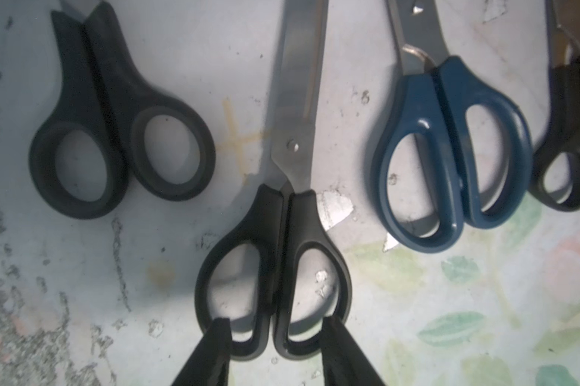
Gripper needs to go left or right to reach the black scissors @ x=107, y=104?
Going by the photo, left.

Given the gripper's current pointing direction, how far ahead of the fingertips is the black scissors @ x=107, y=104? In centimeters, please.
Estimated 3.1 cm.

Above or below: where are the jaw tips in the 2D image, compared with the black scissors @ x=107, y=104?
In the 2D image, the jaw tips are below the black scissors @ x=107, y=104.

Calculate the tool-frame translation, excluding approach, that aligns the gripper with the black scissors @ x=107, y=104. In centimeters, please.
Move the gripper 6.1 cm to the left and 6.9 cm up.

